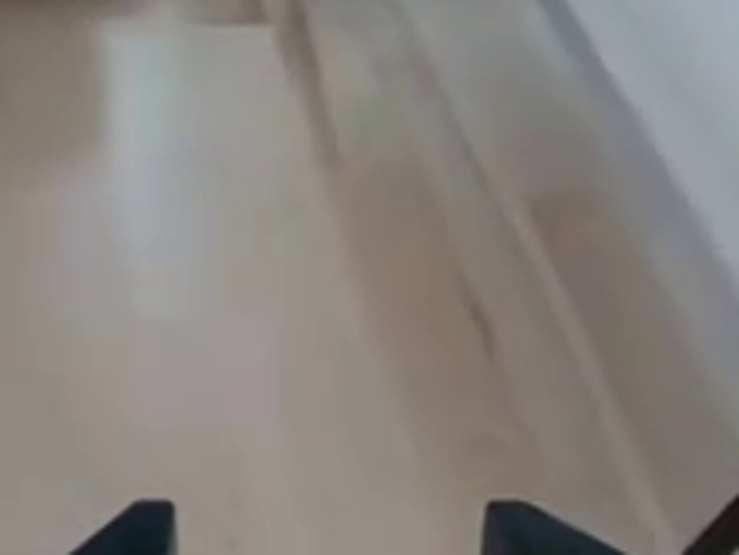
Q1. Given the surface at (243, 354) and the surface at (391, 58), return the one farther from the camera. Format: JSON
A1. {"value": "surface at (391, 58)"}

Q2. the surface at (723, 516) further from lens than the surface at (125, 153)
Format: JSON
A2. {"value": false}

Q3. Depth of the surface at (471, 82) from the viewer, in centimetres? Format: JSON
A3. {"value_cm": 58.4}

